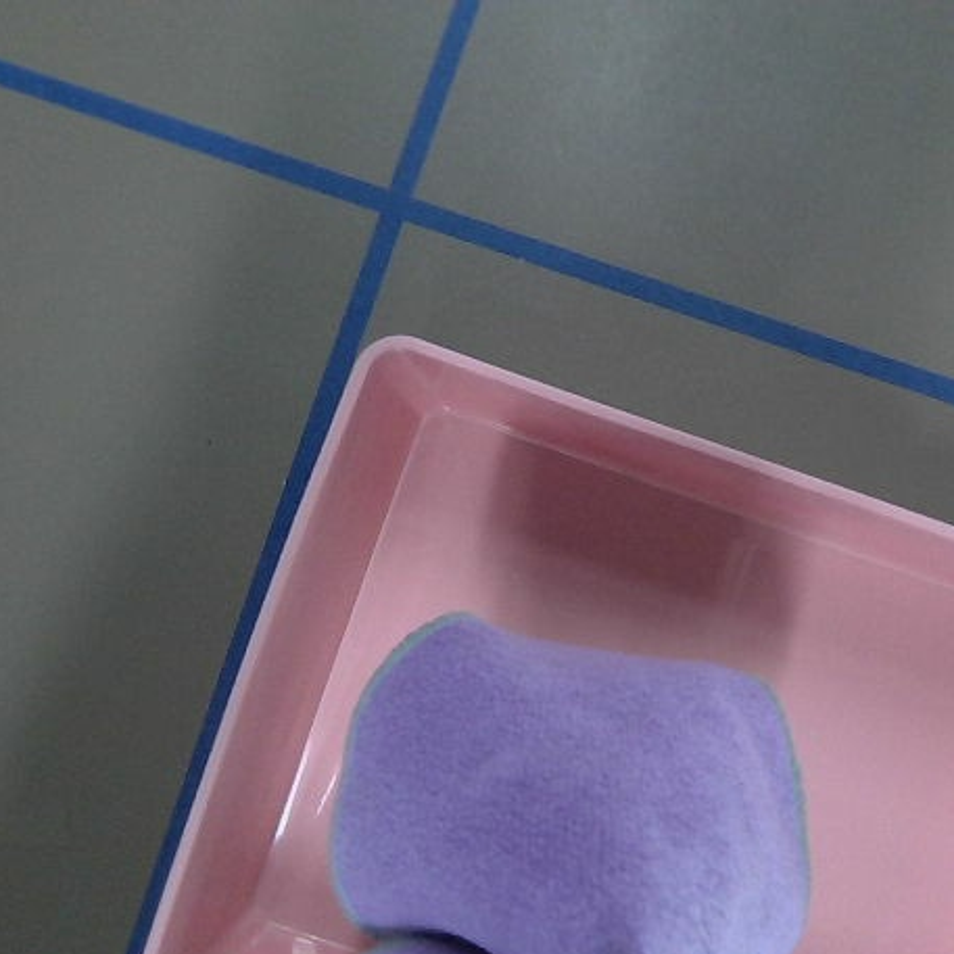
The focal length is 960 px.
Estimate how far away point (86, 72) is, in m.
0.398
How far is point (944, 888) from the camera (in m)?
0.397
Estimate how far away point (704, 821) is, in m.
0.198
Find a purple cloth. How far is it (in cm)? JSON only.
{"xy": [570, 808], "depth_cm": 20.0}
